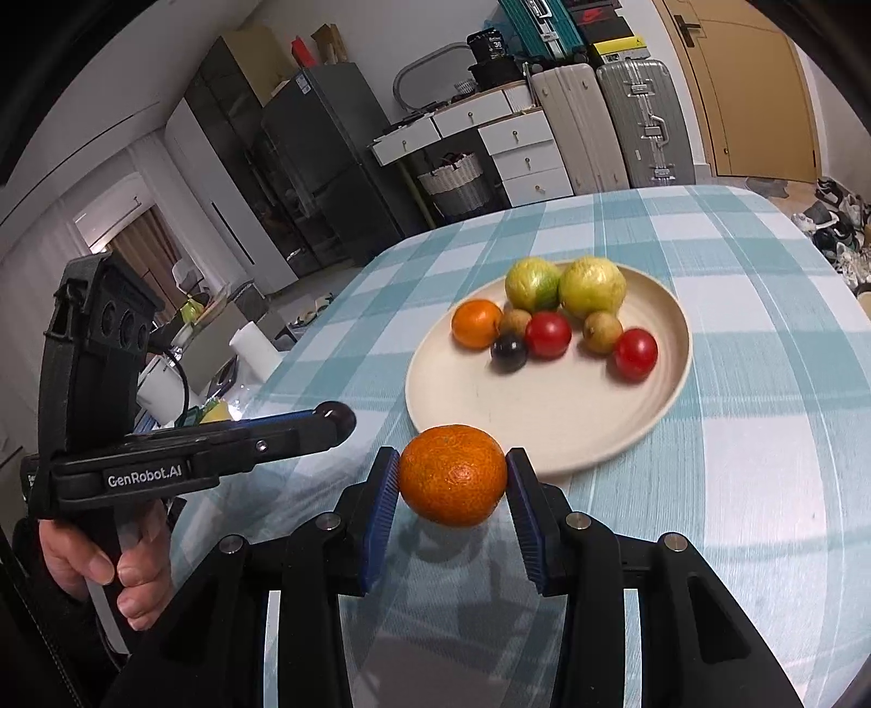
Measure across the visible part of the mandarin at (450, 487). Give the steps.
True size ≈ 3.5 cm
Edge pixels: (446, 526), (459, 425)
Size in the image = √((459 − 446)² + (526 − 425)²) = 102 px
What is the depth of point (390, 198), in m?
1.807
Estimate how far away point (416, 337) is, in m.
0.333
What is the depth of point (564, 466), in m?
0.143
